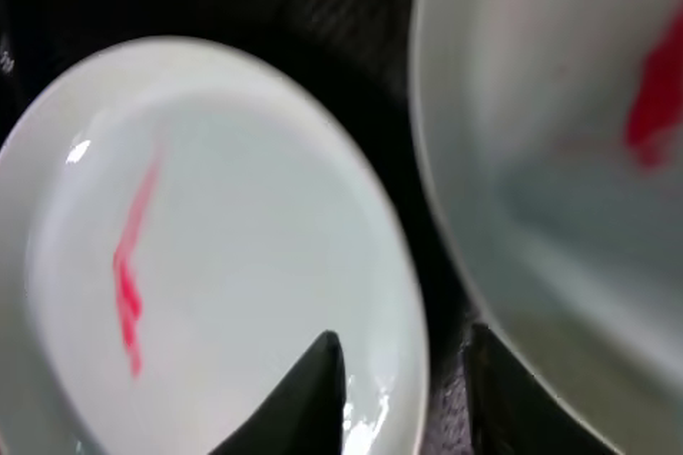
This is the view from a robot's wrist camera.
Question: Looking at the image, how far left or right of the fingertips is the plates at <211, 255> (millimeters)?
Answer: Just about 62 millimeters to the left.

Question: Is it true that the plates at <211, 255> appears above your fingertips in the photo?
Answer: Yes.

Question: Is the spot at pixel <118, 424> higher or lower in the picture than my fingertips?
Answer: The spot at pixel <118, 424> is lower in the picture.

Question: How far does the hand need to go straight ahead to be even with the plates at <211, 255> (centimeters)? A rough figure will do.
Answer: Around 6 centimeters to go.

